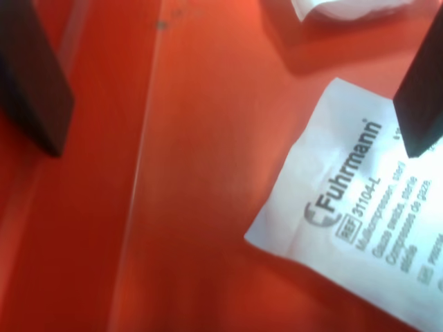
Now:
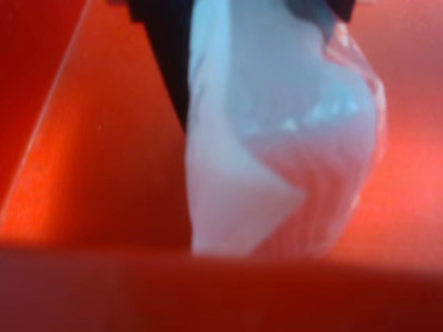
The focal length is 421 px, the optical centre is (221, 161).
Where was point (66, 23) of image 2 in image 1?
[139, 115]
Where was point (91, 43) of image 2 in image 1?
[160, 131]
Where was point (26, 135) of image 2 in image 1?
[123, 225]
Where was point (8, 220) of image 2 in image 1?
[122, 303]
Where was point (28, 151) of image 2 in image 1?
[126, 238]
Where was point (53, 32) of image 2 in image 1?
[132, 128]
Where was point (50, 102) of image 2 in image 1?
[135, 190]
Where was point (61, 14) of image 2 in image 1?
[136, 110]
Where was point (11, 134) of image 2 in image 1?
[115, 228]
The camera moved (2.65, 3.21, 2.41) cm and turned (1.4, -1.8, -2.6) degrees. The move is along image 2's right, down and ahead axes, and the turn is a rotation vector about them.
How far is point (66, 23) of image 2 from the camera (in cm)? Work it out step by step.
Match in image 1: (139, 115)
Lens distortion: small
With the camera's turn undone = (139, 115) rotated by (-1.4, 1.8, 2.6) degrees = (155, 122)
Shift in y = 122 - 23 = 99 px
Pixels from centre = 122 - 161 = -39 px
Depth = (focal length * move down - pixels from centre * move ahead) / shift = (421 * 3.21 - (-39) * 2.41) / 99 = (1351.41 - (-93.99)) / 99 = 1445.4 / 99 = 14.6 cm
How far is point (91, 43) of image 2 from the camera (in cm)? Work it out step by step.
Match in image 1: (160, 131)
Lens distortion: small
With the camera's turn undone = (160, 131) rotated by (-1.4, 1.8, 2.6) degrees = (175, 139)
Shift in y = 139 - 43 = 96 px
Pixels from centre = 139 - 161 = -22 px
Depth = (focal length * move down - pixels from centre * move ahead) / shift = (421 * 3.21 - (-22) * 2.41) / 96 = (1351.41 - (-53.02)) / 96 = 1404.43 / 96 = 14.6 cm
